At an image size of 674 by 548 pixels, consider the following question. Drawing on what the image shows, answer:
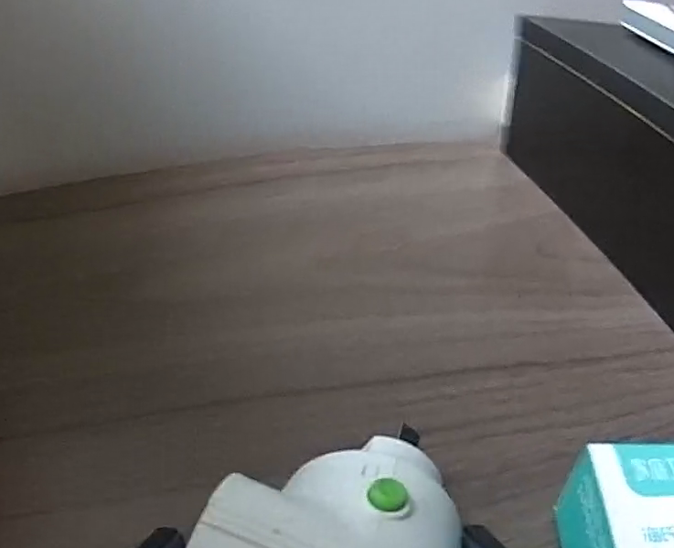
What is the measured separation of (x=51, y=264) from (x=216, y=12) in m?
0.141

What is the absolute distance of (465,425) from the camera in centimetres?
19.6

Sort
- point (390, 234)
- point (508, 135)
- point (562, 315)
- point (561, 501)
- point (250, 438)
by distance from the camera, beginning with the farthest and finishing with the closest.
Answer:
point (508, 135) → point (390, 234) → point (562, 315) → point (250, 438) → point (561, 501)

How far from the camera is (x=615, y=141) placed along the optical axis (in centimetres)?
26.0

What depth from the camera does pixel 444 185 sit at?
31.9 centimetres

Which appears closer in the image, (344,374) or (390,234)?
(344,374)

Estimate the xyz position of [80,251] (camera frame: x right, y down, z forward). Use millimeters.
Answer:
(-104, -12, 267)

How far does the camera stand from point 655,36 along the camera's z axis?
0.287 metres

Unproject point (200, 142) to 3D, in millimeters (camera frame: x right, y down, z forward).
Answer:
(-68, -68, 339)

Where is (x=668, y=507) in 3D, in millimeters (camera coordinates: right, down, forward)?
(76, 50, 136)

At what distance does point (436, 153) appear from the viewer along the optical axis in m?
0.348

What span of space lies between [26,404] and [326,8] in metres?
0.228

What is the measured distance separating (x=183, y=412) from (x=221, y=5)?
201 mm

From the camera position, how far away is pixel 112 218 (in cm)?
28.8

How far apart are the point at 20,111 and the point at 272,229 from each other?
0.144m

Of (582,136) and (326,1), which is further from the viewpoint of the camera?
(326,1)

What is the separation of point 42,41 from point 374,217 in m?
0.176

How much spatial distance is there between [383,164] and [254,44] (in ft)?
0.283

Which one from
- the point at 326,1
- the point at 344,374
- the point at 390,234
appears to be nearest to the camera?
the point at 344,374

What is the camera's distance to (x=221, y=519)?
115 mm

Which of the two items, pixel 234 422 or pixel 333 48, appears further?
pixel 333 48

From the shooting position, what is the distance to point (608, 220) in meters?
0.273

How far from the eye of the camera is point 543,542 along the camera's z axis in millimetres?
163
